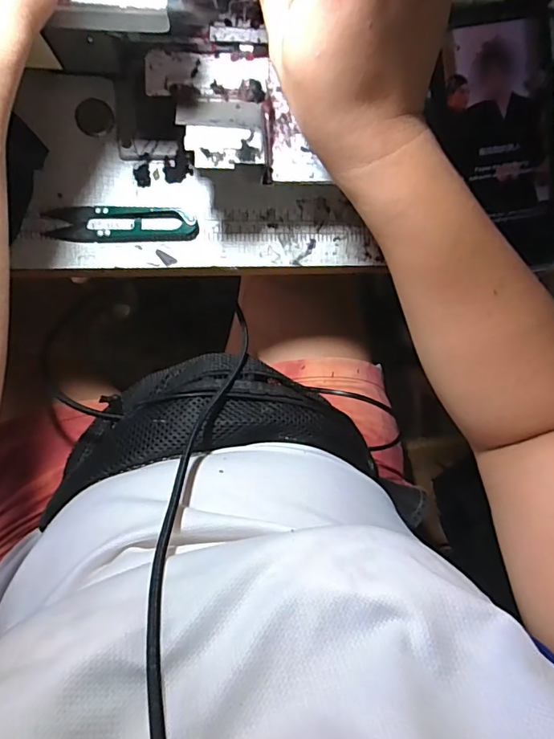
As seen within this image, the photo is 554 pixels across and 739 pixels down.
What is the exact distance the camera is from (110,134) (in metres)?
0.331

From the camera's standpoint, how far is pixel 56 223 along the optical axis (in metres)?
0.330

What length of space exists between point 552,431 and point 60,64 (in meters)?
0.368

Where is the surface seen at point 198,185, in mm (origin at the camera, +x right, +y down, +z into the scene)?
(-56, -131, 340)

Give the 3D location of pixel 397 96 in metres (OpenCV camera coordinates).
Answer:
(0.054, -0.122, 0.215)

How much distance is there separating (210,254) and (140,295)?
0.698 metres

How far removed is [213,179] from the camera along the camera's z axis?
1.116 ft

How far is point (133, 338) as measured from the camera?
1.013 metres

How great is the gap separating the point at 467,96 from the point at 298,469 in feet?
0.888

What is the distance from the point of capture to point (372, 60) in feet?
0.661

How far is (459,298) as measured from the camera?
0.250 metres

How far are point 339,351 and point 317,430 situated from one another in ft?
0.426

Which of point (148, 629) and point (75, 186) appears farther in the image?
point (75, 186)

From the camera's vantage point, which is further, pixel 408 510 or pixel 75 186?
pixel 408 510

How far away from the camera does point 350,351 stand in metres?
0.476

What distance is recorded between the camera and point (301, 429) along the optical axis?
0.354 m

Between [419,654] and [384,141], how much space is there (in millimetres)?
219

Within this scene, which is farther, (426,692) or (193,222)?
(193,222)

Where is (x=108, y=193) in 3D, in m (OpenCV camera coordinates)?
(-0.116, -0.121, 0.331)

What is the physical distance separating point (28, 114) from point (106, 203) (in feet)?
0.238

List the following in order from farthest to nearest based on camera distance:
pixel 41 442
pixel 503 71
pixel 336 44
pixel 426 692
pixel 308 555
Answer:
pixel 41 442, pixel 503 71, pixel 308 555, pixel 336 44, pixel 426 692

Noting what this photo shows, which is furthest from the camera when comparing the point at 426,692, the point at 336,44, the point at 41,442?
the point at 41,442

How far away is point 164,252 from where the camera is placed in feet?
1.108
